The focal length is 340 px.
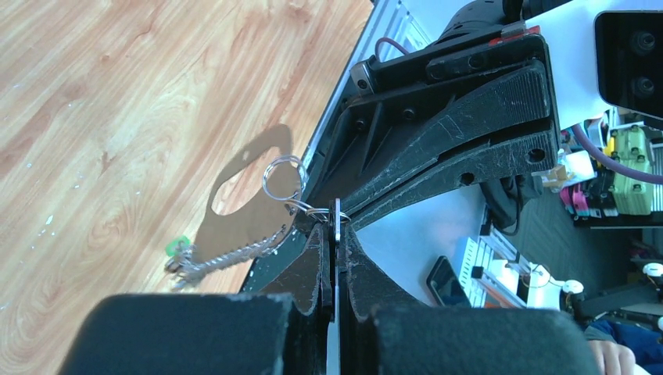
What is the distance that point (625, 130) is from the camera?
3345mm

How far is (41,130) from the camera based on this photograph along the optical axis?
321 mm

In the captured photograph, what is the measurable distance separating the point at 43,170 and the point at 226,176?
0.591 feet

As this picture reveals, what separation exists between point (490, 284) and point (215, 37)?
76.9cm

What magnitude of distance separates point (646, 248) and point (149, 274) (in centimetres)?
738.5

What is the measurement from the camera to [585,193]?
3804 millimetres

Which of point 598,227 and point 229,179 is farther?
point 598,227

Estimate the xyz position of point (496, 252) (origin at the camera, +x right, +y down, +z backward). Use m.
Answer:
(0.407, 0.159, -0.865)

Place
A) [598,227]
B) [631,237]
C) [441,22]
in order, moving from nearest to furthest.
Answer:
[441,22]
[598,227]
[631,237]

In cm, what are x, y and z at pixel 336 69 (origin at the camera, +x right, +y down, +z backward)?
(-0.2, -20.6, -57.6)

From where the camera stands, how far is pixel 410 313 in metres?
0.033

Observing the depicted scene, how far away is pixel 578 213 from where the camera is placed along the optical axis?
390.9 centimetres

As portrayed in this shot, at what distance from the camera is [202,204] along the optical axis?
1.352ft

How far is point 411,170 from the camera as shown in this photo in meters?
0.153

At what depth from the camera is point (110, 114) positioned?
358mm

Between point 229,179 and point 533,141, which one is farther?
point 229,179

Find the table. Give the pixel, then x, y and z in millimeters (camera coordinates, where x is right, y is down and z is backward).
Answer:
(117, 117), at (-238, -79, -362)

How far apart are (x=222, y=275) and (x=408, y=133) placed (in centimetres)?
33.7
